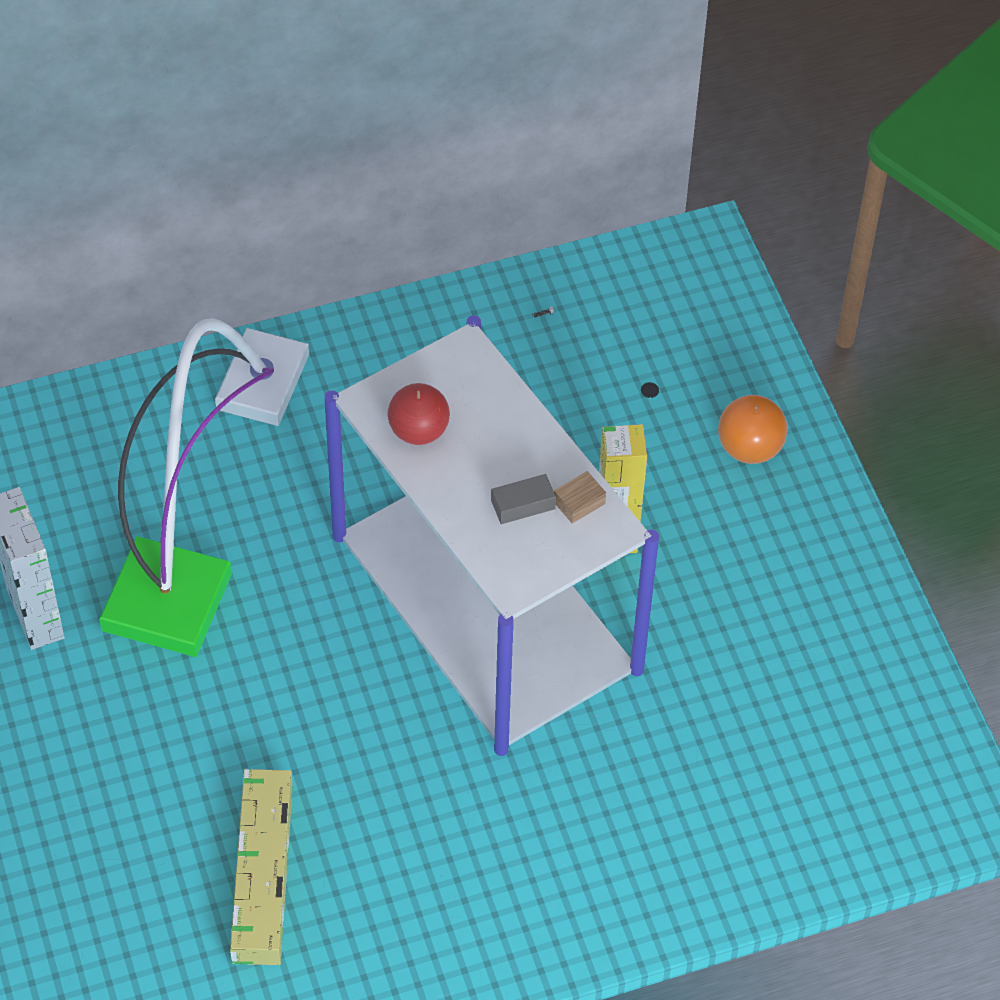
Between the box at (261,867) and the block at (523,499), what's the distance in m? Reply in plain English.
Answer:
Around 0.47 m.
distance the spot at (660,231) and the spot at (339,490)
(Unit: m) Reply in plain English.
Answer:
That's roughly 0.59 m.
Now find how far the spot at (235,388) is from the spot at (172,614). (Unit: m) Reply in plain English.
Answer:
It's about 0.31 m.
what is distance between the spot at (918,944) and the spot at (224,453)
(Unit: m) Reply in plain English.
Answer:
Roughly 1.22 m in a straight line.
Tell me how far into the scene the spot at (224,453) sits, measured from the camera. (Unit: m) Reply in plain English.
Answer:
Looks like 3.32 m.
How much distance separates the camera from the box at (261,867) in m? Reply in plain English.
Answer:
The camera is 2.99 m from the box at (261,867).
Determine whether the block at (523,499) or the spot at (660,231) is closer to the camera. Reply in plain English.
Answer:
The block at (523,499), I think.
